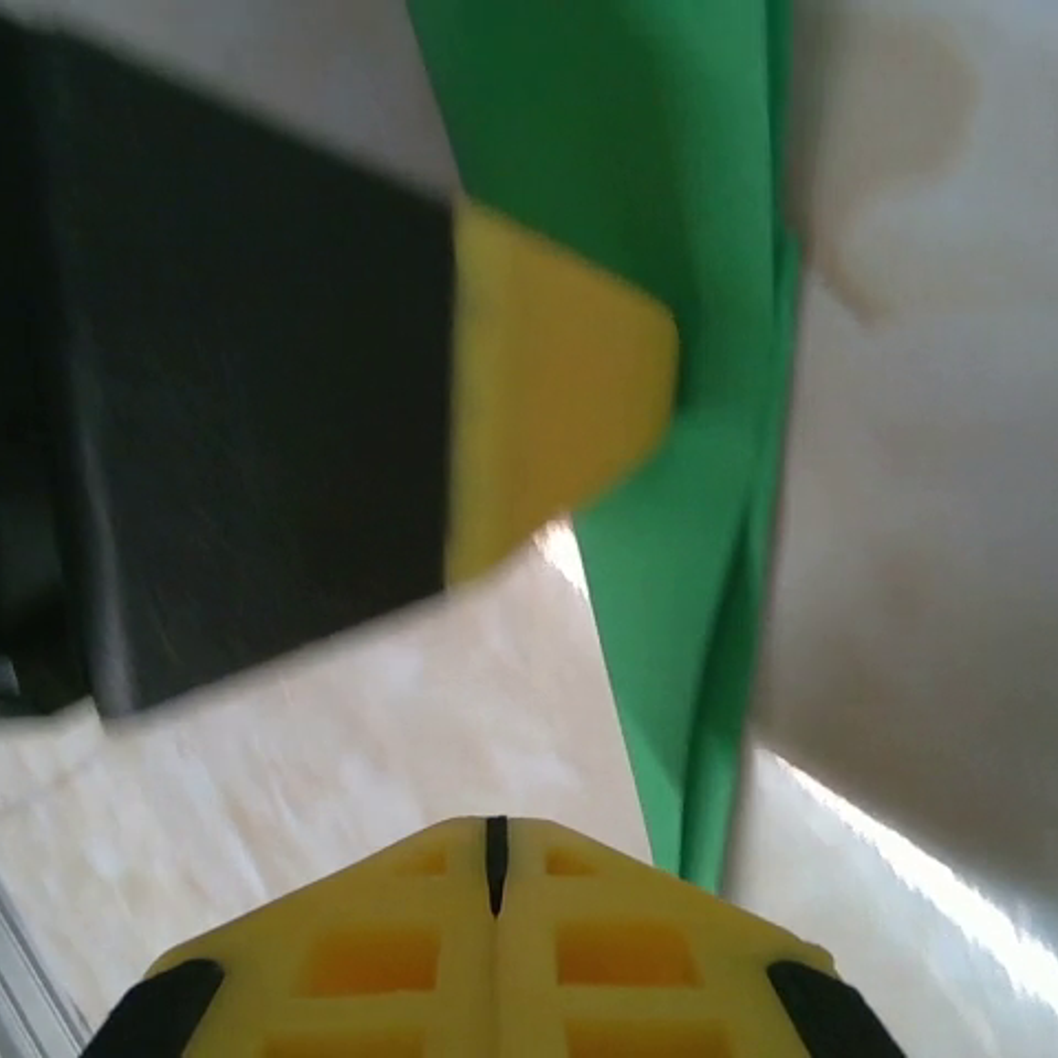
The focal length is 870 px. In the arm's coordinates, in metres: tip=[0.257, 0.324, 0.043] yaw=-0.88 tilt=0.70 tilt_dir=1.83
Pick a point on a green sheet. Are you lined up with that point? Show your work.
Green sheet: pixel (618, 122)
Where the gripper would land if lowered straight down: (643, 762)
Gap right in the picture: about -0.004 m
Gap up in the picture: about 0.083 m
Picture right, in the arm's axes = (cos(yaw), sin(yaw)) = (cos(-0.88), sin(-0.88)) = (0.637, -0.771)
Picture up, in the arm's axes = (-sin(yaw), cos(yaw)) = (0.771, 0.637)
Move = gap right * picture right + gap up * picture up = -0.004 * (0.637, -0.771) + 0.083 * (0.771, 0.637) = (0.061, 0.056) m
Target = tip + move = (0.257, 0.324) + (0.061, 0.056) = (0.318, 0.380) m
Distance to move = sqrt(0.061^2 + 0.056^2) = 0.083 m
Lined up (within 0.02 m)? 0.083 >= 0.02, so no
